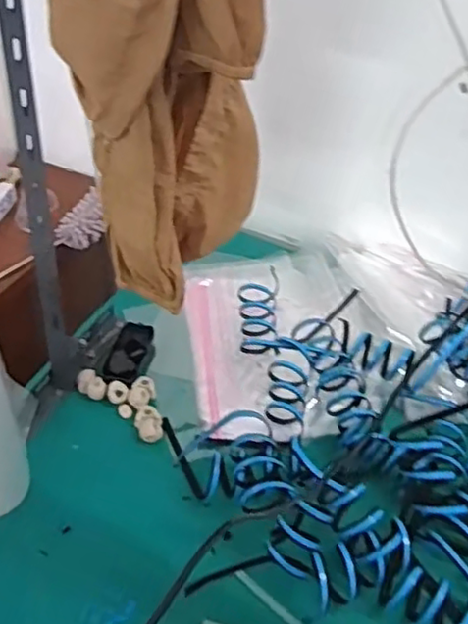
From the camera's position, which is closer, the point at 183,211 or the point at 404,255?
the point at 183,211

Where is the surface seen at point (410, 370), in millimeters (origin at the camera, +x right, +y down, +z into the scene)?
(243, 78, 910)

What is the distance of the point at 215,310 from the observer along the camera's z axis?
102.1 cm

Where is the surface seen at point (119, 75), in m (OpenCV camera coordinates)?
(-0.089, -0.185, 0.487)

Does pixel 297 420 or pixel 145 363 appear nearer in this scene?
pixel 297 420

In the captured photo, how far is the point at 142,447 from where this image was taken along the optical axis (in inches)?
33.13

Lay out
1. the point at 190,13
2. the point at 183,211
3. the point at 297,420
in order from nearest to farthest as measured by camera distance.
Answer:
the point at 190,13
the point at 183,211
the point at 297,420

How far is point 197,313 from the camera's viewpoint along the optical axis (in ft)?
3.324

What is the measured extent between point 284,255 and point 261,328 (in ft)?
0.642

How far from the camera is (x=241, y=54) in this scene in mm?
487

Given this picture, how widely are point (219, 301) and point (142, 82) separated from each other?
571 mm

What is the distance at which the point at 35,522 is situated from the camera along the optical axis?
0.760m

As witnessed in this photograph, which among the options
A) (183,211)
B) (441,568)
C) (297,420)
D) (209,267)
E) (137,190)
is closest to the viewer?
(137,190)

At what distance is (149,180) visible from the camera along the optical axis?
1.820 ft

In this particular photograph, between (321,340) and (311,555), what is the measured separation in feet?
1.052

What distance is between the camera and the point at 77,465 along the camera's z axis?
0.817 m

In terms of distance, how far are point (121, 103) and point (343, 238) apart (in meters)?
0.693

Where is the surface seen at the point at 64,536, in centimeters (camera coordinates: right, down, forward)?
(-19.5, 25.4, 75.3)

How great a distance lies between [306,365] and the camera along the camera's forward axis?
3.005 ft

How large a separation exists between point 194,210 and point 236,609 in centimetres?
42.1

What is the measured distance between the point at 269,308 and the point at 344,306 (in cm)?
11.8

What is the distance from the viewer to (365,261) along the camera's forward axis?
1.076 m

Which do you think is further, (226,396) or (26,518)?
(226,396)
